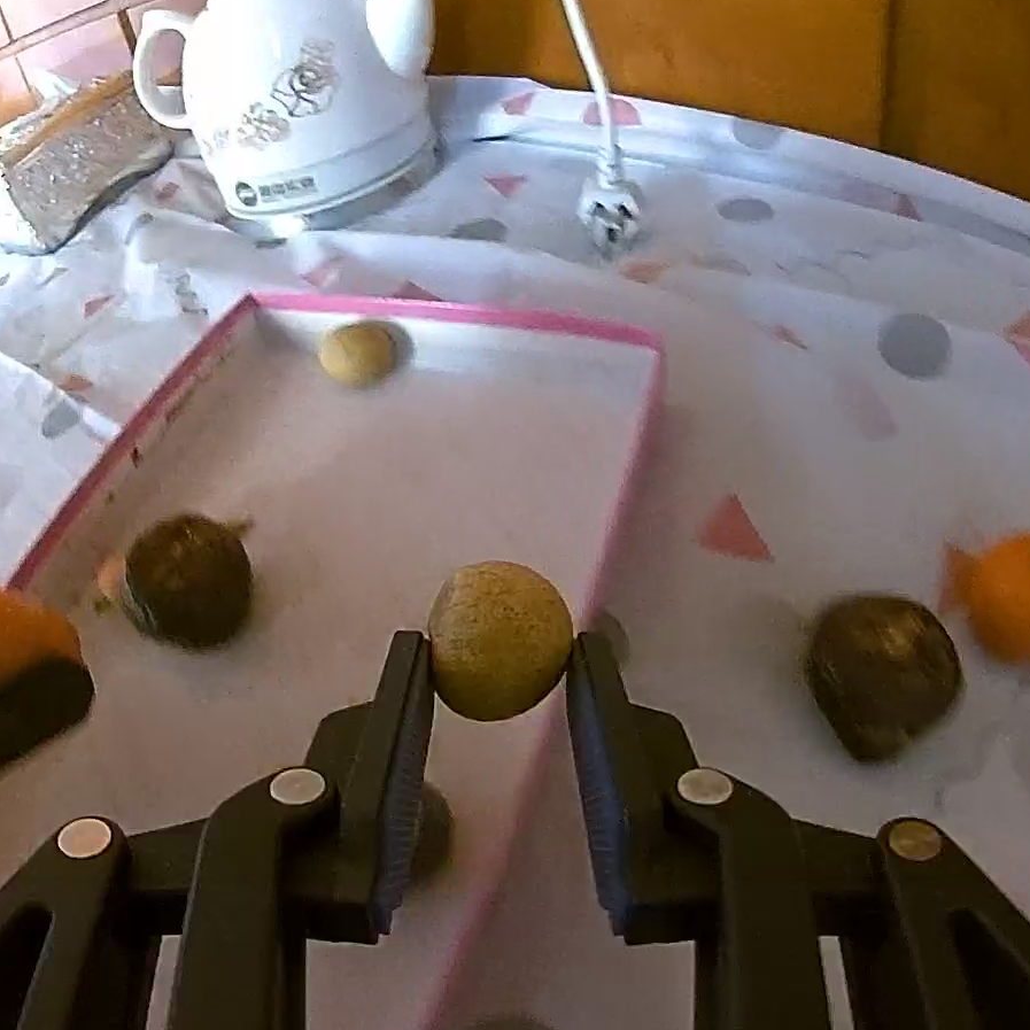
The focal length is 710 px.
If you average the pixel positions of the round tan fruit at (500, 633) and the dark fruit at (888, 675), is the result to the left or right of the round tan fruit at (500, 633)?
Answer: right
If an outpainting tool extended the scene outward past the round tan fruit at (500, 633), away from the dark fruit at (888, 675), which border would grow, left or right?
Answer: left
